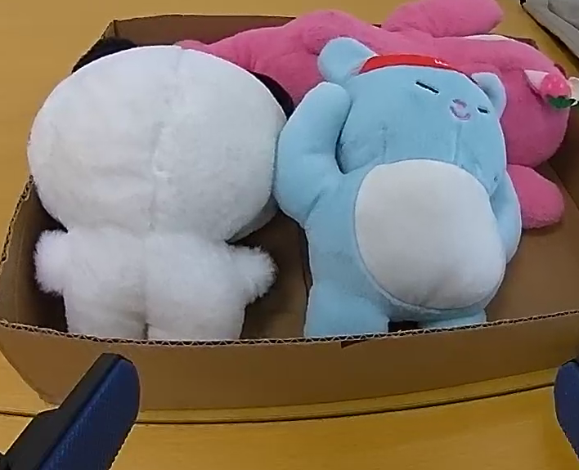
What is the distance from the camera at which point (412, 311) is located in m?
0.278

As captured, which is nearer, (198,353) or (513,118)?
(198,353)

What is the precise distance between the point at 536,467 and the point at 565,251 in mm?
196

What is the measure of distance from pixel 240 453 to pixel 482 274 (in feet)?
0.565

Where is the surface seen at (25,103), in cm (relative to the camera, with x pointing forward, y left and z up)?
(48.3, 29.2, 13.8)

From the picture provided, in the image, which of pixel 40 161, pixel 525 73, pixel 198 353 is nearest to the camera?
pixel 198 353

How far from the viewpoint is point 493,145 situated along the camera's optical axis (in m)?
0.293

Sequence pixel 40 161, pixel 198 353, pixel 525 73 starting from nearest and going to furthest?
1. pixel 198 353
2. pixel 40 161
3. pixel 525 73

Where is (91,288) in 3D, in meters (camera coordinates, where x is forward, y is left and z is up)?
(0.259, 0.109, -0.030)

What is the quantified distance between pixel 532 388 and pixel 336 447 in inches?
5.58

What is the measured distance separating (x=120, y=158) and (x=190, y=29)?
0.260m

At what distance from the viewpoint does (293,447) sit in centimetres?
27.2

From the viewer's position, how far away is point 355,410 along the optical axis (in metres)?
0.289

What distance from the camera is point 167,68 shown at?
26.1 cm

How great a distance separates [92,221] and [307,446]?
0.566 feet

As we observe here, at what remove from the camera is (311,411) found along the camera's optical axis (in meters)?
0.287

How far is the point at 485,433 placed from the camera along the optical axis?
27.9 cm

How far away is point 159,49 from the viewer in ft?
0.894

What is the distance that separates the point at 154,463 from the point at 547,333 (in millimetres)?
236

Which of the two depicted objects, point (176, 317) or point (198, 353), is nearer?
point (198, 353)

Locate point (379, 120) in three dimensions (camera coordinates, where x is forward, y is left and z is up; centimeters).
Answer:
(28.5, -5.2, 6.7)

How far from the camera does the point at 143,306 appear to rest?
10.43 inches
